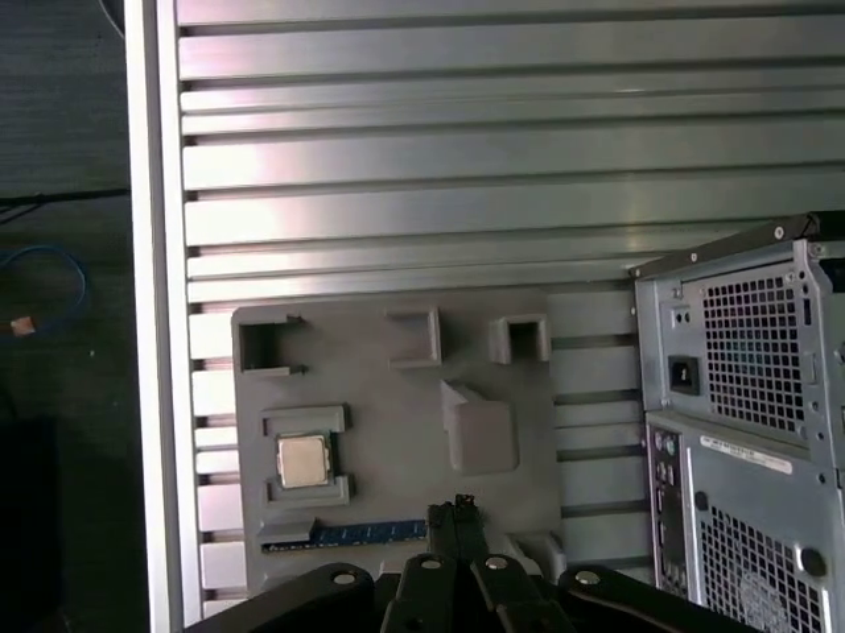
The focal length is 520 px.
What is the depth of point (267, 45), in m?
0.37
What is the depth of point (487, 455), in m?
0.22
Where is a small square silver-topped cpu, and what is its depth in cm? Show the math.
Pixel: (304, 455)
Opposite edges: (277, 461), (328, 461)
Span in pixels = 328 − 277 = 51 px
Actual span ≈ 3.3 cm
Distance = focal length × actual span ÷ span in pixels = 520 × 3.3 ÷ 51 = 33.6 cm
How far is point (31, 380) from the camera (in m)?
1.19
